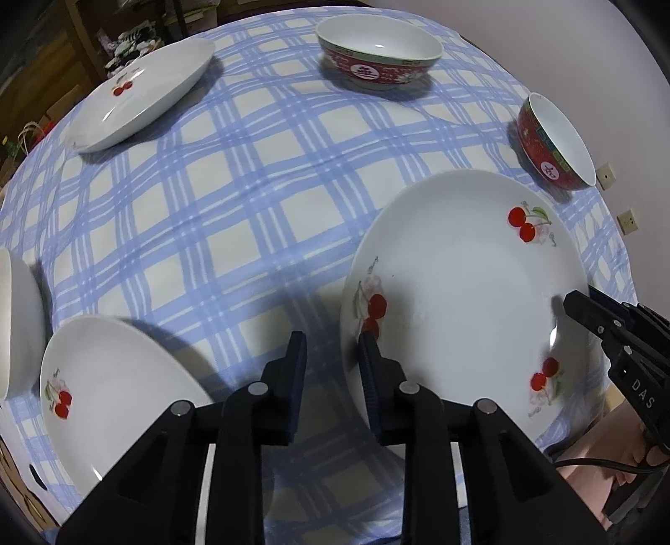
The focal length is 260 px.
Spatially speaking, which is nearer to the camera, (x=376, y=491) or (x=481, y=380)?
(x=376, y=491)

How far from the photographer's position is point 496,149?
183 millimetres

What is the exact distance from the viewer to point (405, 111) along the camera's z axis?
0.558 ft

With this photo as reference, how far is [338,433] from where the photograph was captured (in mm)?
127

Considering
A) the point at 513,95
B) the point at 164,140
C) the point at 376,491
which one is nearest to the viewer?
the point at 376,491

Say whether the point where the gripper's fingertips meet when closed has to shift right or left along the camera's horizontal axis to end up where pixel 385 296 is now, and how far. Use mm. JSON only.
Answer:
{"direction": "right", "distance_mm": 30}

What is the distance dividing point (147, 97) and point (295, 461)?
0.350m

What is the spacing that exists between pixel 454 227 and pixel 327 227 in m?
0.080

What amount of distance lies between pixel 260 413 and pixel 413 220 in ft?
0.402

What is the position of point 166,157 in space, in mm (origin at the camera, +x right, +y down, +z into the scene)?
(-125, -87, 151)

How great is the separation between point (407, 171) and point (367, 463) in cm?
18.4

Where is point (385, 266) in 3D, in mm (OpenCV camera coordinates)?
(29, -4, 139)

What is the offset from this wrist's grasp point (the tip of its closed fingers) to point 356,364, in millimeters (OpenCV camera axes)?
(12, 8, -14)

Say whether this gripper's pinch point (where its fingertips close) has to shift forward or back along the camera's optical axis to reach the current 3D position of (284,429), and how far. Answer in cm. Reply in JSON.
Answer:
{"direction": "back", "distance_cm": 6.8}

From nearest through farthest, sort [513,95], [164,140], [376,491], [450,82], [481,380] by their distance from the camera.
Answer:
[376,491] < [481,380] < [164,140] < [450,82] < [513,95]

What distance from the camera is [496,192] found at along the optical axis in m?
0.139

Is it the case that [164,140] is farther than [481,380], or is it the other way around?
[164,140]

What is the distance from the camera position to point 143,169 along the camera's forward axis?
0.486ft

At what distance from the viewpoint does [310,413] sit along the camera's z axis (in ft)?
0.423

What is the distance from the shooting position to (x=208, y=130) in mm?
160

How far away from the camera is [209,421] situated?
0.209 ft

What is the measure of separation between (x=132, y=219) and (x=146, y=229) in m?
0.019

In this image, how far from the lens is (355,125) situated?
0.162 m

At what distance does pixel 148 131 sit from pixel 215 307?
173 mm

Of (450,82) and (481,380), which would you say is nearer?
(481,380)

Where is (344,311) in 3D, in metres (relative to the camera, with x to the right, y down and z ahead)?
(0.006, 0.018, 0.120)

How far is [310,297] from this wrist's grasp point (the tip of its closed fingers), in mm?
27
